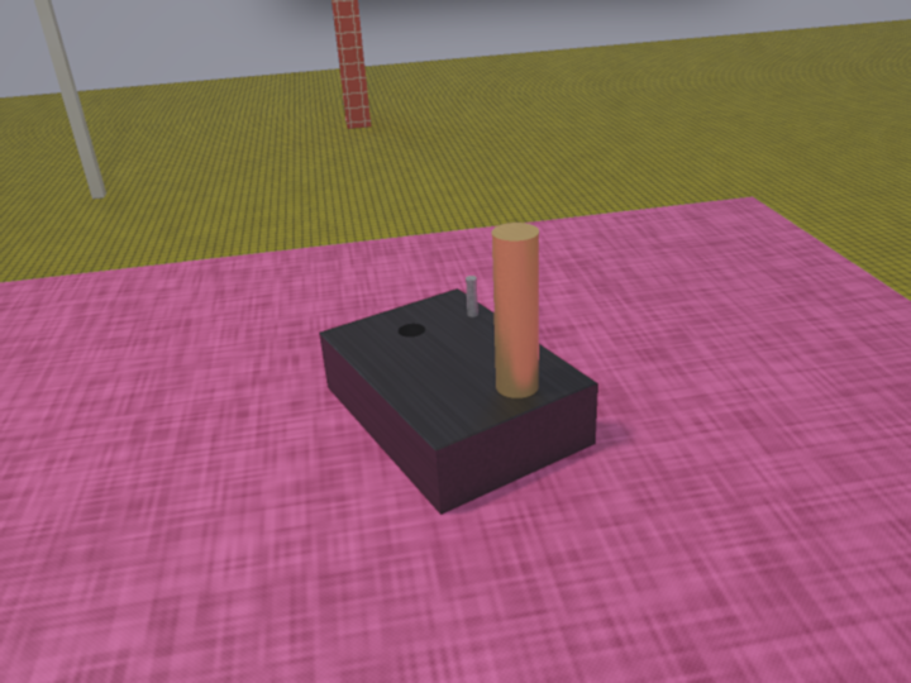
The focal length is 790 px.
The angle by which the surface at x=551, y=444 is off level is 90°.
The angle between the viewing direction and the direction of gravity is 60°.
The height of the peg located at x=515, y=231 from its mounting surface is 5.6 centimeters.
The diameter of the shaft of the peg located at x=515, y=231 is 1.4 centimeters.
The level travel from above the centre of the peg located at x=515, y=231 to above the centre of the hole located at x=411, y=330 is 5.7 centimeters.
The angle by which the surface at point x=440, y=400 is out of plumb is 90°.
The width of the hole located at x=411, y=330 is 1.1 centimeters.
